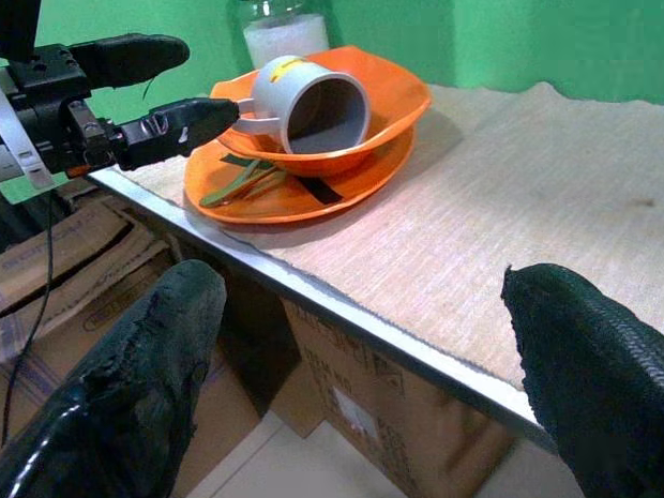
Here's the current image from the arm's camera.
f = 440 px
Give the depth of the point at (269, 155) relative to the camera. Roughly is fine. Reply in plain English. The point at (269, 155) is at a depth of 33 cm.
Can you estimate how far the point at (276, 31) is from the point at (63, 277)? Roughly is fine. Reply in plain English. The straight-line distance between the point at (63, 277) and the point at (276, 31) is 51 cm.
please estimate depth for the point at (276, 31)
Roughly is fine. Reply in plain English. As far as I can tell, the point at (276, 31) is 52 cm from the camera.
